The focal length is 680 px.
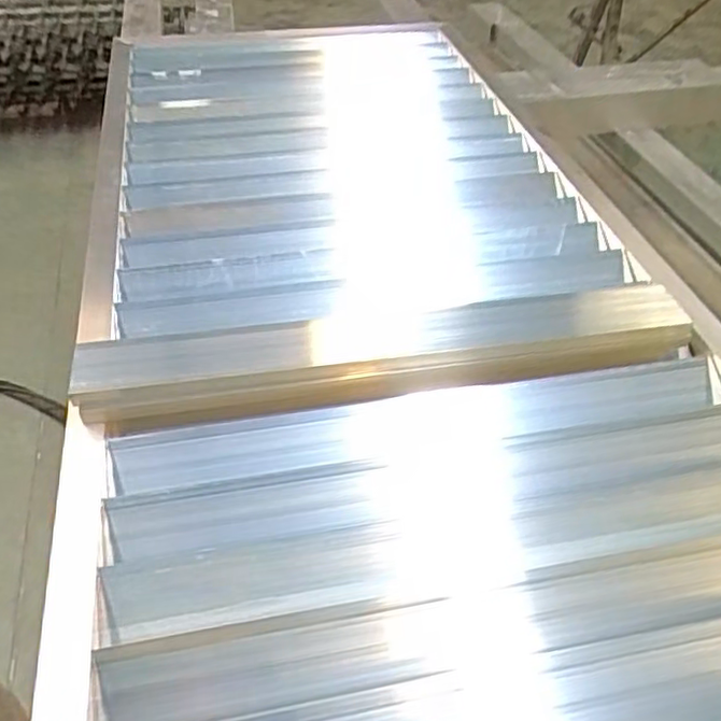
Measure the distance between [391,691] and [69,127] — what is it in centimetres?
254.7

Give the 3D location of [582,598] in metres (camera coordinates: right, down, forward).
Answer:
(0.201, 0.215, 0.610)

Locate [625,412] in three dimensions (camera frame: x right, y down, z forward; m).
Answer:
(0.302, 0.059, 0.769)

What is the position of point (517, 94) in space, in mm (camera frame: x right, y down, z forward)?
(379, -645, 1638)

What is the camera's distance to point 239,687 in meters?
0.554

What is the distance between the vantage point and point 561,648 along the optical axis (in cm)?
58.2

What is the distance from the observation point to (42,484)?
162.8 cm

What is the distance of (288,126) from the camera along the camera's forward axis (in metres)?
1.206

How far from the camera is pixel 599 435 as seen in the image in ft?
2.455

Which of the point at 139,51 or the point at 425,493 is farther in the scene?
the point at 139,51

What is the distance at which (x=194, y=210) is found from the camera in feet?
3.362

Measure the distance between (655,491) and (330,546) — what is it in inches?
13.62

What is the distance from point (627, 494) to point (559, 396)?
0.437 feet

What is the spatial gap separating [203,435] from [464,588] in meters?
0.308

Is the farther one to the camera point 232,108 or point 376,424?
point 232,108

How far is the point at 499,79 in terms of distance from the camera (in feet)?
7.013

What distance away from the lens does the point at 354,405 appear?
2.482 ft

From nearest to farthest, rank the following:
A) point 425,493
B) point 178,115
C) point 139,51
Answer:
point 425,493 → point 178,115 → point 139,51

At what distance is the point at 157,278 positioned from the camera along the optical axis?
0.892 m

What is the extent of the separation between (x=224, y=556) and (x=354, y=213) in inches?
23.40

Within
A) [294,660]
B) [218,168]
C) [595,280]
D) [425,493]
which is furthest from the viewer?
[218,168]

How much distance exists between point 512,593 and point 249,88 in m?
1.040

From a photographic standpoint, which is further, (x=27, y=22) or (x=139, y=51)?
(x=27, y=22)
